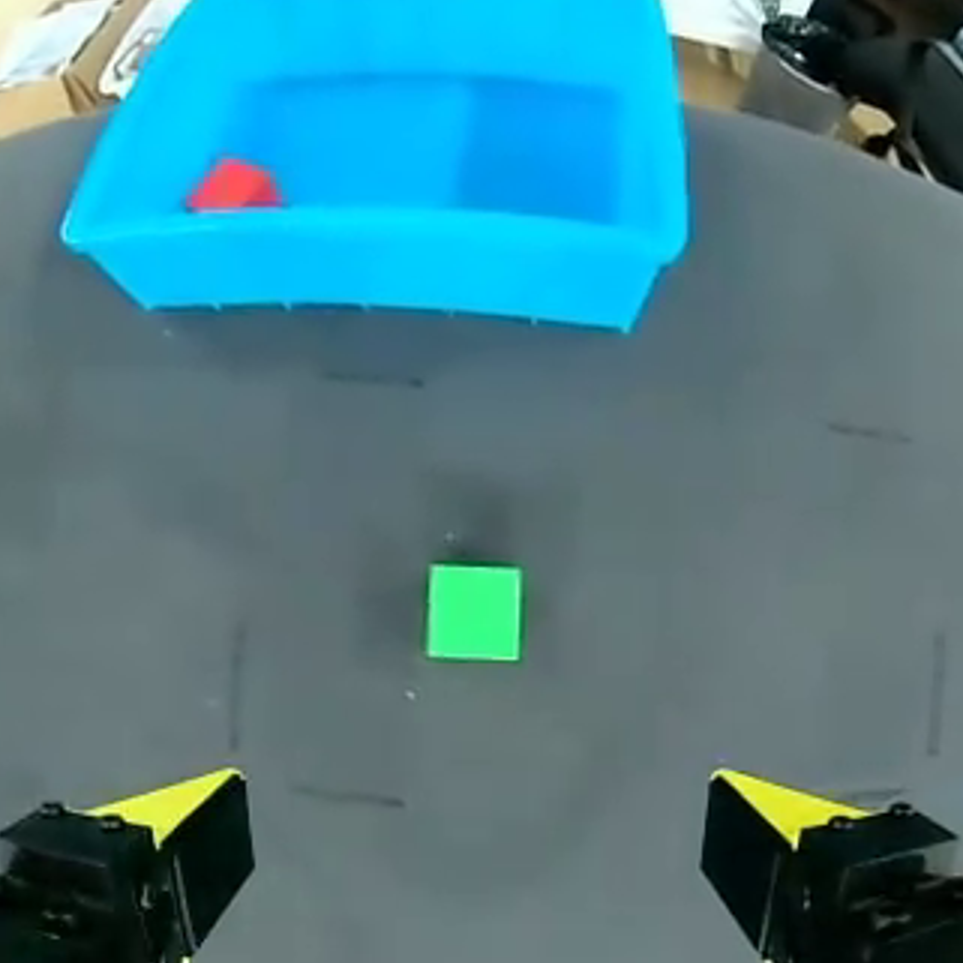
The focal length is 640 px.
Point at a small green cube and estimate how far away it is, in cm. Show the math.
Pixel: (469, 610)
Edge pixels: (474, 562), (474, 661)
Size in the image = 661 - 562 = 99 px
Real size ≈ 3.1 cm
Depth = focal length × real size / size in the image = 640 × 3.1 / 99 = 20.0 cm
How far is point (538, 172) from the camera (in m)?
0.248
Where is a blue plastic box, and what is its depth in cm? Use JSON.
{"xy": [451, 268], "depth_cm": 20.6}
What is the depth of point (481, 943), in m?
0.212
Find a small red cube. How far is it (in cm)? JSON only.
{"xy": [229, 184], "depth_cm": 21.3}
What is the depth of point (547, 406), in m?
0.237
